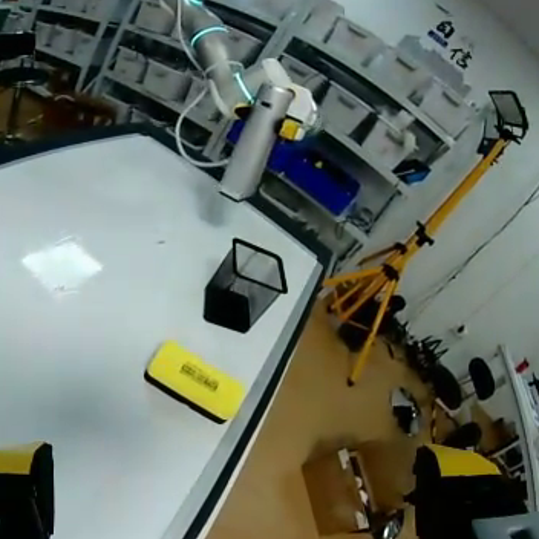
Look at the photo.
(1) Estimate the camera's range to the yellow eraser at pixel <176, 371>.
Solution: Estimated at 34.6 cm.
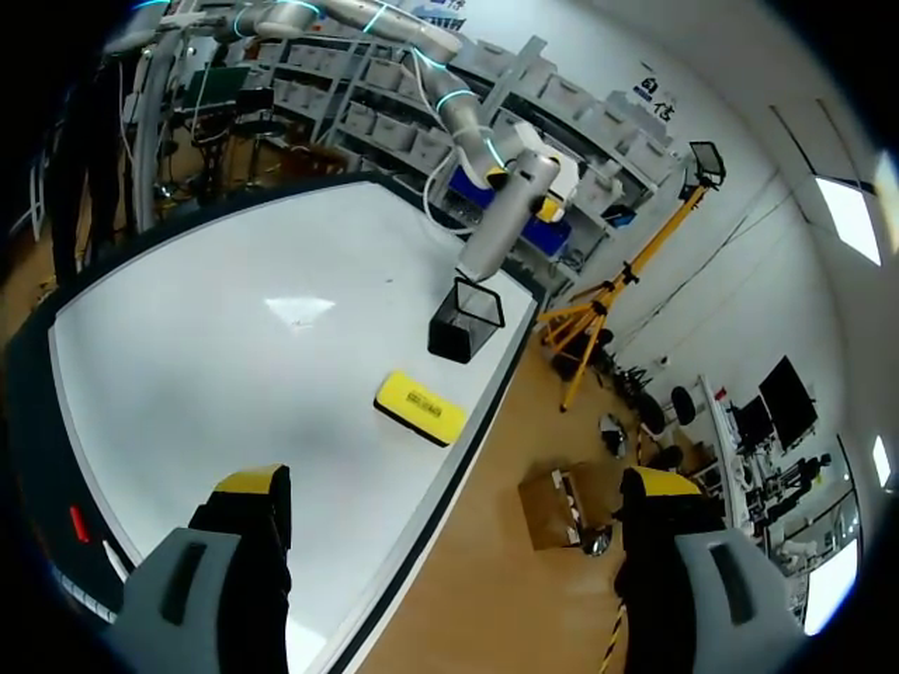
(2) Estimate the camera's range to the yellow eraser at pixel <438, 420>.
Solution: Estimated at 35.2 cm.
